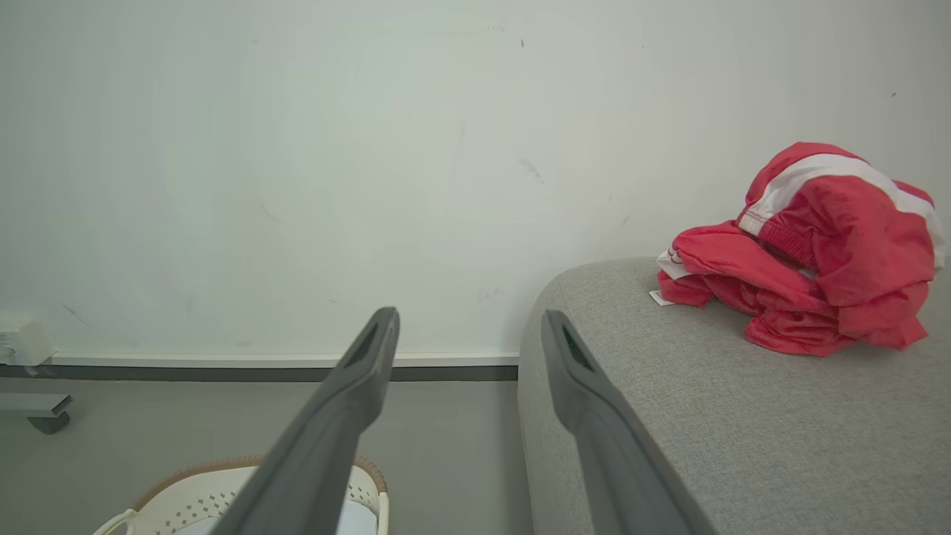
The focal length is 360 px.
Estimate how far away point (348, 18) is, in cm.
46.4
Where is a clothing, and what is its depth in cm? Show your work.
Position in the image: (810, 253)
Endpoints: (770, 349), (852, 153)
Size in pixels = √((852 - 770)² + (349 - 153)²) = 212 px
True size ≈ 17.1 cm
Distance = focal length · true size / size in pixels = 360 · 17.1 / 212 = 29.0 cm
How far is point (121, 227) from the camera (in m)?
0.610
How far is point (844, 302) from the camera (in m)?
0.246
